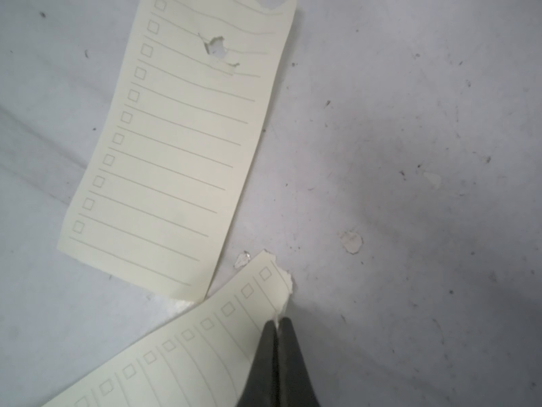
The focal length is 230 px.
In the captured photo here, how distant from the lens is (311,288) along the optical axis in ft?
0.318

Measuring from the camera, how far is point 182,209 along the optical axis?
0.099m

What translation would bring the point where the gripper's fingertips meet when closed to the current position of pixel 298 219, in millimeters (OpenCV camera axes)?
(9, -44, 4)

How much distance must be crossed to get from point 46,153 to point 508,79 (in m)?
0.213

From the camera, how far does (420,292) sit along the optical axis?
0.096 metres

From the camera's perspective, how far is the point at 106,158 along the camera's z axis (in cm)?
10.1

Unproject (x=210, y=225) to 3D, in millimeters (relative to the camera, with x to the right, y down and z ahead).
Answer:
(-26, 9, 99)

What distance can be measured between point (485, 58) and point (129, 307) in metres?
0.193

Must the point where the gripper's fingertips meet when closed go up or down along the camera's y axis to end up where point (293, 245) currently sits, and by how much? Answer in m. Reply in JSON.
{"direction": "up", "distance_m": 0.034}

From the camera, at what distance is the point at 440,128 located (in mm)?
102

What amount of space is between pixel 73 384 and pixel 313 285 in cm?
10.4

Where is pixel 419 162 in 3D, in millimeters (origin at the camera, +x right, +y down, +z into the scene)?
(68, -17, 101)

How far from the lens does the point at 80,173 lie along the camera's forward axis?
0.331 ft

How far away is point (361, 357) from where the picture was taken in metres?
0.094

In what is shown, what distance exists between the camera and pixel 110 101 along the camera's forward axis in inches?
4.08

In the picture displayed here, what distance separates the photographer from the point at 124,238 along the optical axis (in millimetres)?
98

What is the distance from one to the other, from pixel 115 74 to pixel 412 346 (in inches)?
6.76

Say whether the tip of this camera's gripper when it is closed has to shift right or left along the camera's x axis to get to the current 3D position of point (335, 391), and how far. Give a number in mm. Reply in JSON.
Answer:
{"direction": "right", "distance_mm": 24}

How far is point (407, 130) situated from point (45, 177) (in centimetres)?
16.2

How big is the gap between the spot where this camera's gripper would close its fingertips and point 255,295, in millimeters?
17

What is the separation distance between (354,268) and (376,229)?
0.018 metres

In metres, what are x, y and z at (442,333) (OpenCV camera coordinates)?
(0.074, 0.052, 0.095)
